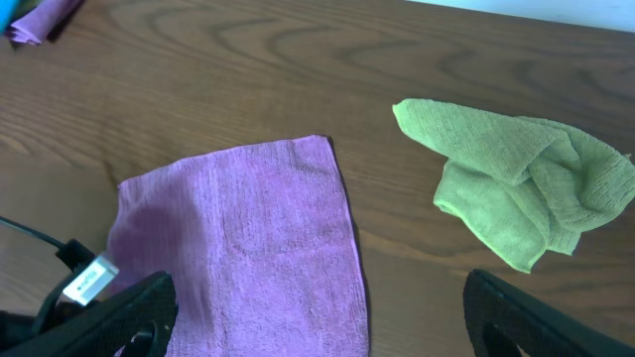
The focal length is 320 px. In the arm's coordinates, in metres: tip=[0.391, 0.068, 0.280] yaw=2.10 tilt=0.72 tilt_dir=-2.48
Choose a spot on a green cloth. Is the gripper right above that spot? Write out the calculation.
Green cloth: pixel (537, 184)
Spot straight below the gripper: (343, 277)
Gap right in the image: about 0.210 m
Gap up in the image: about 0.097 m
Image right, in the arm's axes = (cos(yaw), sin(yaw)) = (cos(2.10), sin(2.10)) = (-0.505, 0.863)
Image up, in the arm's axes = (-sin(yaw), cos(yaw)) = (-0.863, -0.505)
Move = gap right * image right + gap up * image up = 0.210 * (-0.505, 0.863) + 0.097 * (-0.863, -0.505) = (-0.190, 0.132) m
Goal = tip + move = (0.391, 0.068) + (-0.190, 0.132) = (0.201, 0.200) m
Distance to move = sqrt((-0.190)^2 + 0.132^2) = 0.231 m
Lined up (within 0.02 m)? 0.231 >= 0.02, so no
